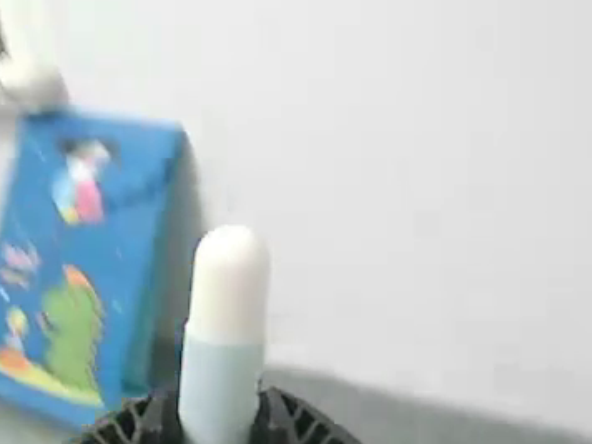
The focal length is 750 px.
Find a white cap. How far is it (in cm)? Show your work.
Location: (230, 273)
Edges: (225, 344), (232, 226)
Size in pixels = √((232 - 225)² + (344 - 226)²) = 118 px
Real size ≈ 1.9 cm
Distance from the camera = focal length · real size / size in pixels = 750 · 1.9 / 118 = 12.1 cm
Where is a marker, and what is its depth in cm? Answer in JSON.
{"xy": [223, 356], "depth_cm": 12.0}
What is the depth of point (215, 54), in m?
0.595
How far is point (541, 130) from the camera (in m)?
0.487
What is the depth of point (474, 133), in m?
0.511
